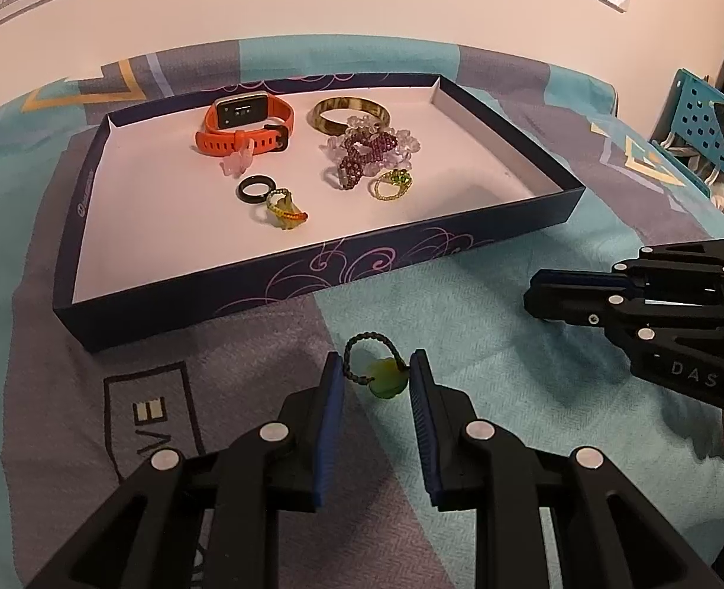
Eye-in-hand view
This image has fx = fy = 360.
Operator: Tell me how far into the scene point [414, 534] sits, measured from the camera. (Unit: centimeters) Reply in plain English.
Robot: In camera coordinates, point [414, 534] has a depth of 10.6 cm.
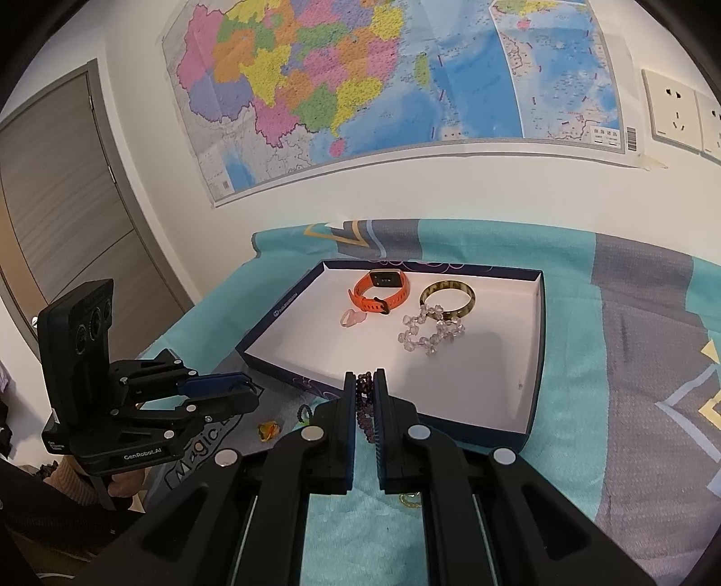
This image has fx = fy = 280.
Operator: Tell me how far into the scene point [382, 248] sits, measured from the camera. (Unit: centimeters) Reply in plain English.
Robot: In camera coordinates, point [382, 248] has a depth of 44.5 cm.
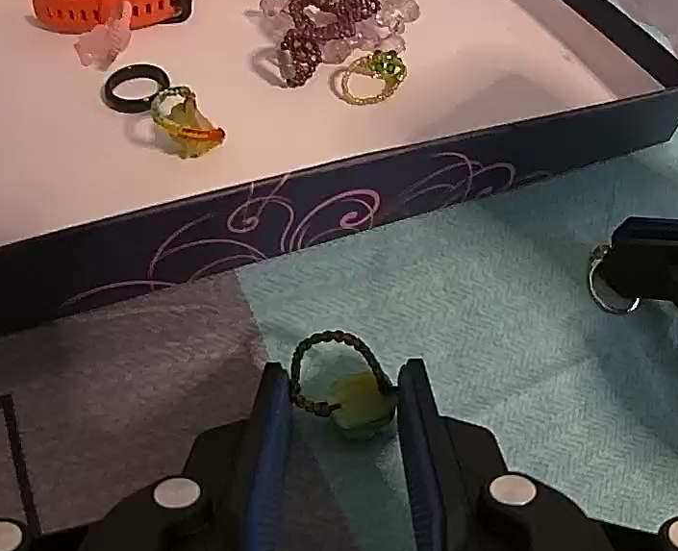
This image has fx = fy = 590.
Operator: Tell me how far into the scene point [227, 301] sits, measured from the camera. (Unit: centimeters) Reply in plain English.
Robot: In camera coordinates, point [227, 301] has a depth of 14.5 cm.
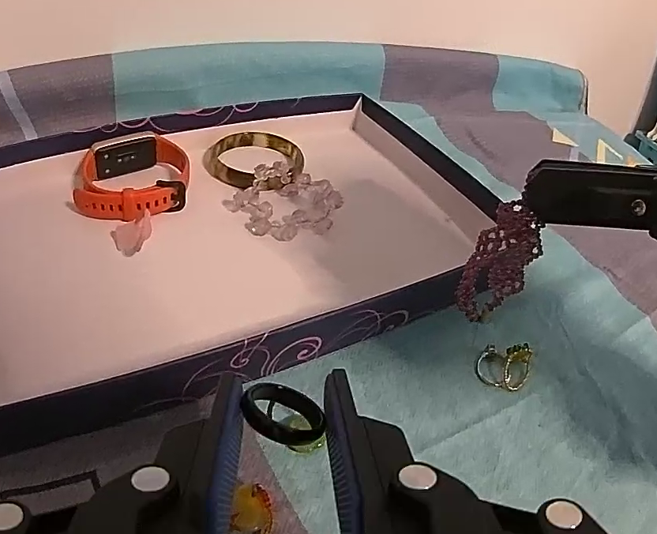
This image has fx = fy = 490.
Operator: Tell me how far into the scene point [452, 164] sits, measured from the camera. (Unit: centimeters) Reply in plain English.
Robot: In camera coordinates, point [452, 164] has a depth of 30.5 cm.
